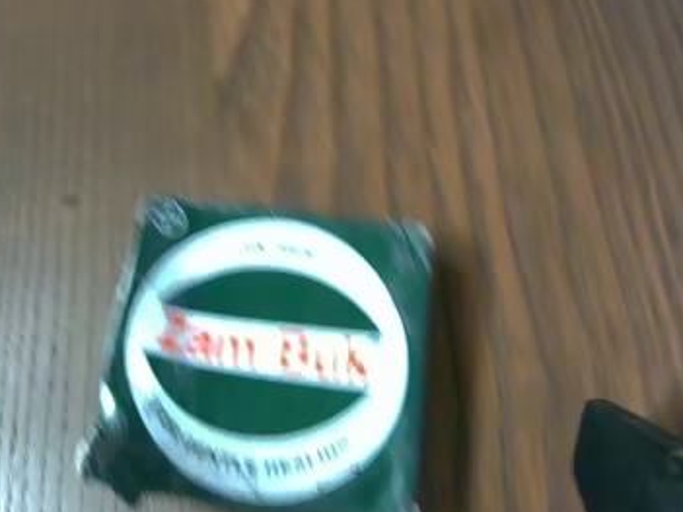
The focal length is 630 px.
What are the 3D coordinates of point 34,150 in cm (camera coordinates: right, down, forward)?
(-8.5, -2.9, 16.4)

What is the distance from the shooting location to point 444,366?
0.503 ft

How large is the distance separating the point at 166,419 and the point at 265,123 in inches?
3.45

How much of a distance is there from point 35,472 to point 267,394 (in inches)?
2.54

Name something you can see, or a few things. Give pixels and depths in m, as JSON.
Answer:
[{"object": "packet", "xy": [265, 366], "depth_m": 0.122}]

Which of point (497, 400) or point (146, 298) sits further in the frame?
point (497, 400)

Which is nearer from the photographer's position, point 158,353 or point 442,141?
point 158,353

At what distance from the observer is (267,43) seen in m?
0.18

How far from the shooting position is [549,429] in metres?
0.15

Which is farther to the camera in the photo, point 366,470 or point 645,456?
point 366,470

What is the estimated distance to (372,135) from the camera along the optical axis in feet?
0.56

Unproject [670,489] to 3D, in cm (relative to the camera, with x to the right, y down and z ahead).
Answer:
(3.5, 2.5, 7.5)

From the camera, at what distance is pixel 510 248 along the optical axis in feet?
0.54

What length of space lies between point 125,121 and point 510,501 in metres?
0.14

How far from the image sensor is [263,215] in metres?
0.13

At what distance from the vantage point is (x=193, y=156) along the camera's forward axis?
0.546 ft

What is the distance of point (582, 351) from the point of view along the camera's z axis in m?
0.16

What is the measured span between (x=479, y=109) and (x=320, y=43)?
0.05 m
